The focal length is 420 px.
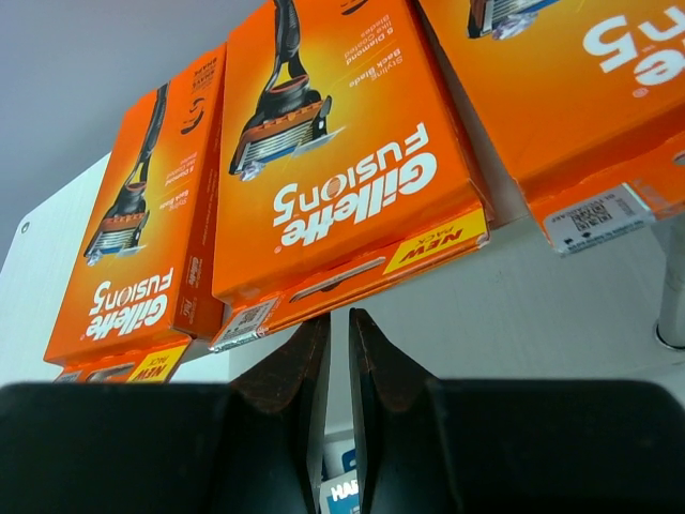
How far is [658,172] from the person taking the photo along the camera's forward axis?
0.094 metres

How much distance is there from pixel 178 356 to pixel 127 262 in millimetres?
68

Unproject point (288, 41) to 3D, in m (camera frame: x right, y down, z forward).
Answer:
(-0.025, -0.101, 0.198)

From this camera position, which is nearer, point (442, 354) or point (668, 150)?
point (668, 150)

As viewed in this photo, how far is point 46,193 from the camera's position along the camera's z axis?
428 mm

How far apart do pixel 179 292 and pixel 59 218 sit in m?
0.250

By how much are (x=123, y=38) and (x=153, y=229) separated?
183 millimetres

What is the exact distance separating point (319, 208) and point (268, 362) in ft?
0.207

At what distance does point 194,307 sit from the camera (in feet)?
0.564

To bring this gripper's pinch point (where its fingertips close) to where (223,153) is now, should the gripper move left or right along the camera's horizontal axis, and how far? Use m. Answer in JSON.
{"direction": "left", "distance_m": 0.050}

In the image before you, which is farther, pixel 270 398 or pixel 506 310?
pixel 506 310

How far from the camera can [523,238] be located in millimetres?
420

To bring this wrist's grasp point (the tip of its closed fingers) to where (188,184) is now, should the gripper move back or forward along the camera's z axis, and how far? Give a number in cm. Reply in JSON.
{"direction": "forward", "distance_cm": 5.0}

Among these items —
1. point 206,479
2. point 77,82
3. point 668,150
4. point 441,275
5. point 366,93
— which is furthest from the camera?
point 441,275

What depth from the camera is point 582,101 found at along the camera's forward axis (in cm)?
10.5

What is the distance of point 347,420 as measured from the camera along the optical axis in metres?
0.447

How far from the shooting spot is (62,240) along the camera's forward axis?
325 millimetres

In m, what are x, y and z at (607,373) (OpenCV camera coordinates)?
(0.217, 0.096, 0.339)

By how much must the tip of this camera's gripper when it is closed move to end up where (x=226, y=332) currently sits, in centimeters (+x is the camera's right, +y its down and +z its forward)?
(-3.8, 0.9, 0.1)

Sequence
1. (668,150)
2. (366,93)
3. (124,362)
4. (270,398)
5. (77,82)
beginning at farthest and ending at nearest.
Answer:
(77,82)
(124,362)
(366,93)
(668,150)
(270,398)

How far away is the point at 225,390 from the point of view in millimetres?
39

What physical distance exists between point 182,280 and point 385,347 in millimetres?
105

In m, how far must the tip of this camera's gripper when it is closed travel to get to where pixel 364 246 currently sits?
0.031

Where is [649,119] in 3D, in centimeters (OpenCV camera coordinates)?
(7.0, -3.1, 9.4)

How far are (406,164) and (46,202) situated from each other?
383 millimetres

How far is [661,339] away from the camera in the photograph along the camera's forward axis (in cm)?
32.8

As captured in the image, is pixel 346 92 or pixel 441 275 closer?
pixel 346 92
